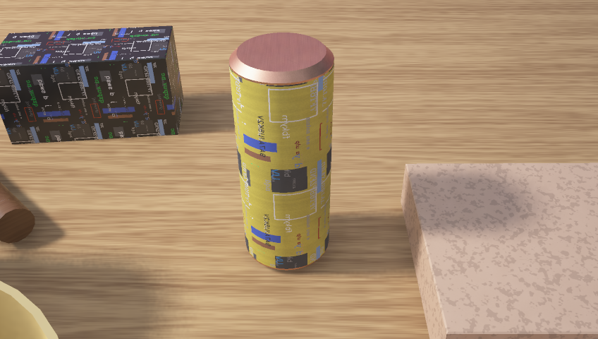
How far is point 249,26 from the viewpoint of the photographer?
641 millimetres

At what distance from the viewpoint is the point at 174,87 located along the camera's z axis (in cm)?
45.9

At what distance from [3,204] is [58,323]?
3.70 inches

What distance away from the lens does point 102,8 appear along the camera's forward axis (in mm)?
689

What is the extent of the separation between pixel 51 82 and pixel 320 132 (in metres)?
0.245

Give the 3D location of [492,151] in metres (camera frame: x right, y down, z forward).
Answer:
(0.152, -0.014, 0.441)

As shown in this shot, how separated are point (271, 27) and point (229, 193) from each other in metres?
0.294

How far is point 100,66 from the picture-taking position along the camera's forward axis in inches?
16.58

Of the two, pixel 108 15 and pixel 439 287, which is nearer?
pixel 439 287

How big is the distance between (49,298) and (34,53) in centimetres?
20.1

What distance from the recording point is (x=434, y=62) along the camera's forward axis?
564 millimetres

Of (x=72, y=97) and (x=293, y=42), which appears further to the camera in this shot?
(x=72, y=97)

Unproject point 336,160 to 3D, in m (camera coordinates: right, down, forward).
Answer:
(0.029, -0.007, 0.433)

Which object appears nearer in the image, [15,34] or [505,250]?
[505,250]

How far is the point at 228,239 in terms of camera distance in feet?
1.198

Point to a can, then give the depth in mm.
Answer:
(284, 145), 284 mm

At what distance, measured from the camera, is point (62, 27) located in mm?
645

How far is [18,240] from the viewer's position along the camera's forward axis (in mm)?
364
